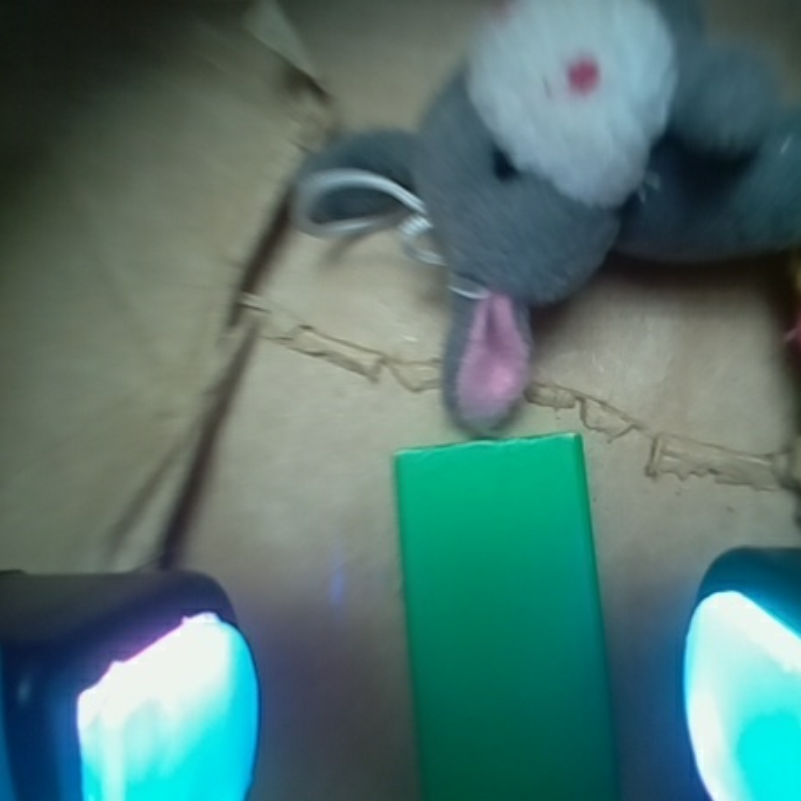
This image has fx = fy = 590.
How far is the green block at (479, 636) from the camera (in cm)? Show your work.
Physical size ≈ 2.8 cm
Edge pixels: (410, 643), (601, 624)
Apparent size = √((601 − 410)² + (643 − 624)²) = 192 px
Distance = focal length × physical size ÷ apparent size = 590 × 2.8 ÷ 192 = 8.6 cm
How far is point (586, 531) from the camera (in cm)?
8.6
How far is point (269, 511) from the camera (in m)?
0.104
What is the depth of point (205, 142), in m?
0.110
